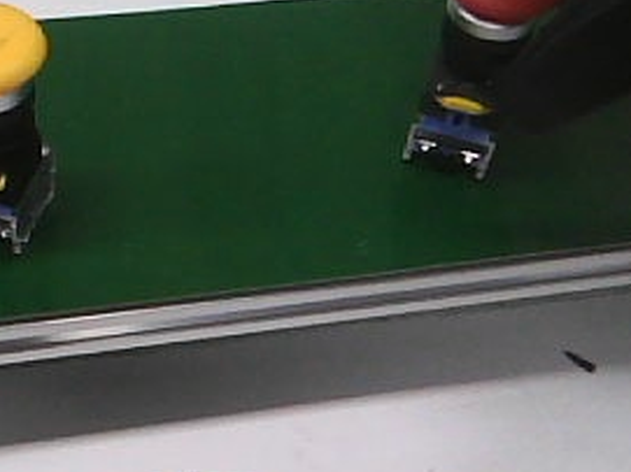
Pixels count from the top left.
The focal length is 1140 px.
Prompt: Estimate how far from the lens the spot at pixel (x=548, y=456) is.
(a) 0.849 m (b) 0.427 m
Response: (b) 0.427 m

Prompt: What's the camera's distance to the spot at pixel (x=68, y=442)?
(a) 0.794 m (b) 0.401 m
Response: (b) 0.401 m

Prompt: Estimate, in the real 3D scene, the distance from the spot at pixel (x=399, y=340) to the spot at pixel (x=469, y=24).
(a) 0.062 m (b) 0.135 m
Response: (b) 0.135 m

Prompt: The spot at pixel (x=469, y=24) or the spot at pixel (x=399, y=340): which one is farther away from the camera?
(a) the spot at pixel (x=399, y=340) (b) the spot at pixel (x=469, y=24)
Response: (a) the spot at pixel (x=399, y=340)

